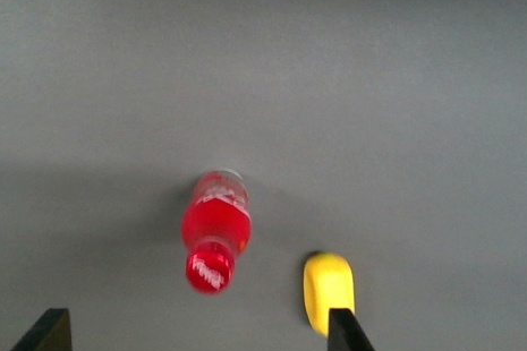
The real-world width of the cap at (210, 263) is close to 1.1 inches.
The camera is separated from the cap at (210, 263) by 9.8 inches.
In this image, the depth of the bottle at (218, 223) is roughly 11.2 inches.
